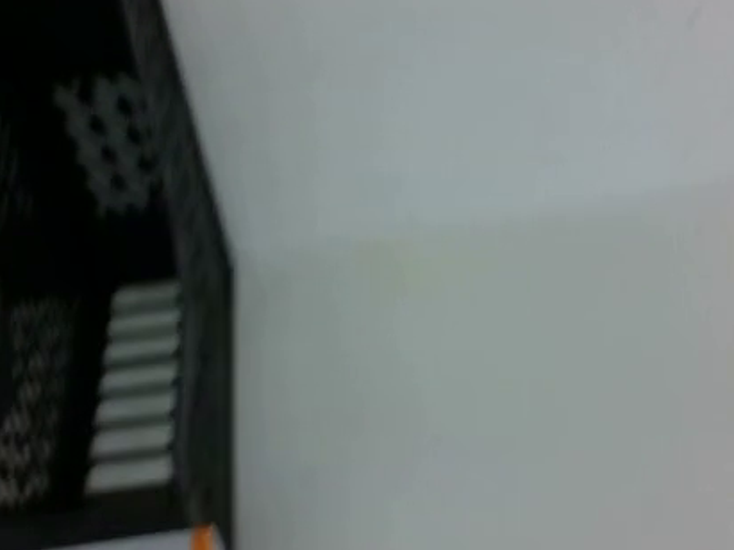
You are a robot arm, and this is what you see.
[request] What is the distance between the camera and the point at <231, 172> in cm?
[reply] 62.6
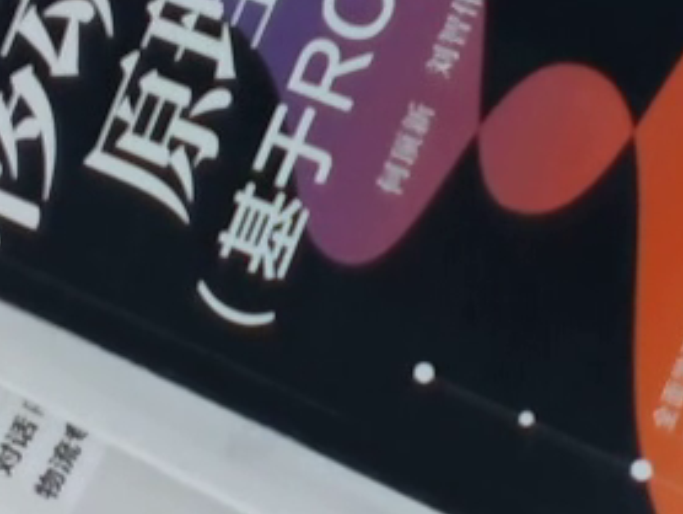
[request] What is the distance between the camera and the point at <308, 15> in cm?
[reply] 24.9
